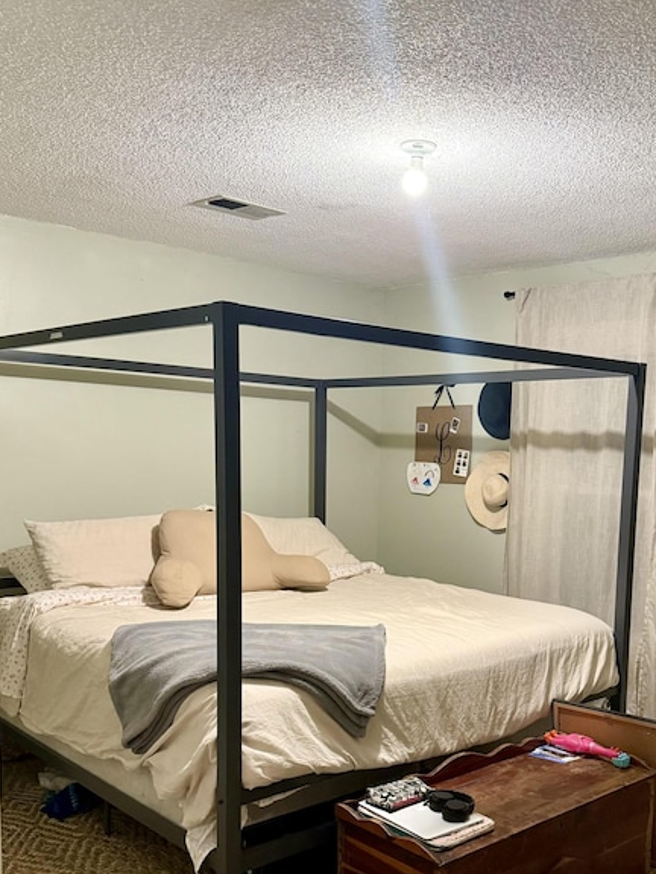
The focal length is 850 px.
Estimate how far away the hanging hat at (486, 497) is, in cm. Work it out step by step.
Endpoints: (493, 451), (492, 532)
True size ≈ 40.2 cm
Apparent size = √((493 − 492)² + (532 − 451)²) = 81 px
Depth = focal length × true size ÷ apparent size = 850 × 40.2 ÷ 81 = 421.9 cm
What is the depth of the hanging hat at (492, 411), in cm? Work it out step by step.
Endpoints: (499, 382), (497, 440)
True size ≈ 28.7 cm
Apparent size = √((499 − 497)² + (440 − 382)²) = 58 px
Depth = focal length × true size ÷ apparent size = 850 × 28.7 ÷ 58 = 420.6 cm
